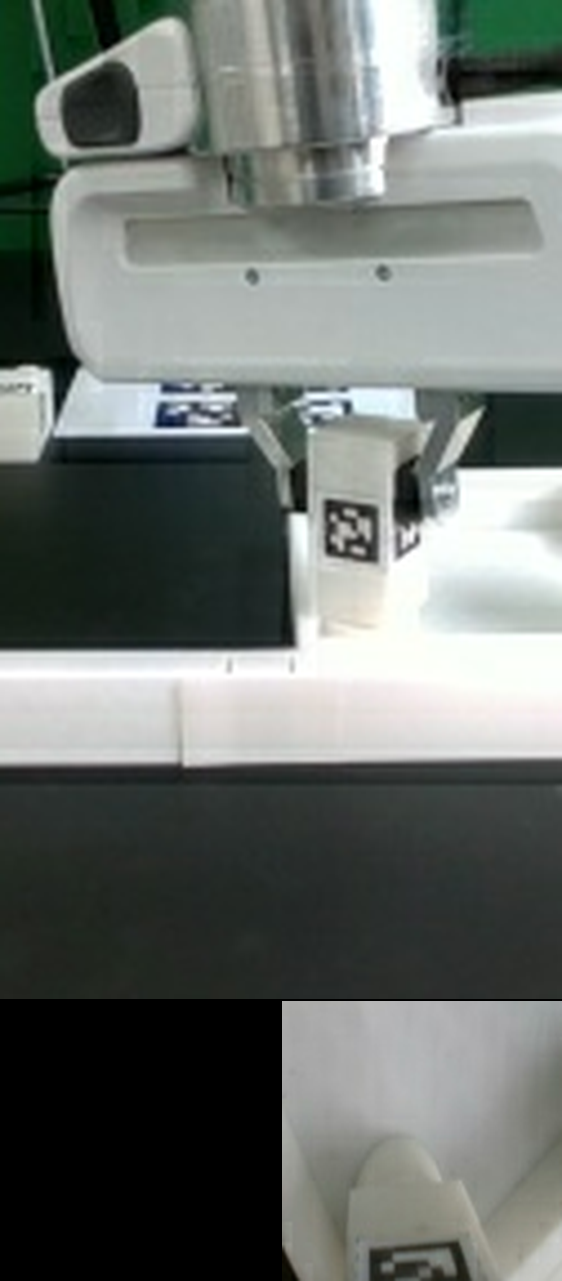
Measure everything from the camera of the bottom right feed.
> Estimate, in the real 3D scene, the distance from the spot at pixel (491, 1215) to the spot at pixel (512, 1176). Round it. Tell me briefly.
Somewhere around 1 cm.
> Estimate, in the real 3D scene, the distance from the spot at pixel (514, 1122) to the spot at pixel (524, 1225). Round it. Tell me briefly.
Somewhere around 2 cm.
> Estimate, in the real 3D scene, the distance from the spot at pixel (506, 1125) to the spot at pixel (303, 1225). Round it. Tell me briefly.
Somewhere around 7 cm.
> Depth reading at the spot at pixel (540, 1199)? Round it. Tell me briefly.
Somewhere near 13 cm.
